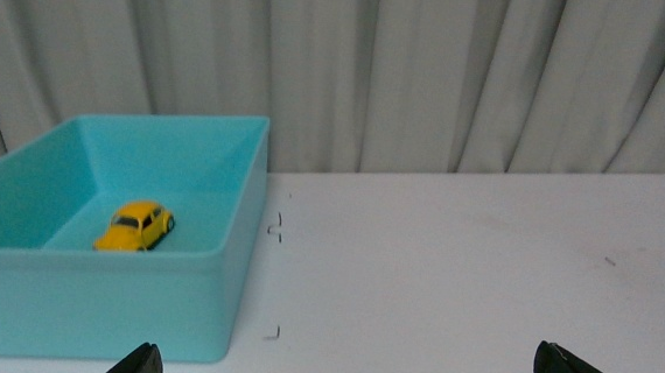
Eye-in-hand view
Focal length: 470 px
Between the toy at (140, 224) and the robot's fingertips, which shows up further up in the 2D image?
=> the toy at (140, 224)
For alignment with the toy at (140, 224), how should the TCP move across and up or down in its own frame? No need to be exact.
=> left 17cm / down 14cm
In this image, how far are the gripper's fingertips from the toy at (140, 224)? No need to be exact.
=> about 41cm
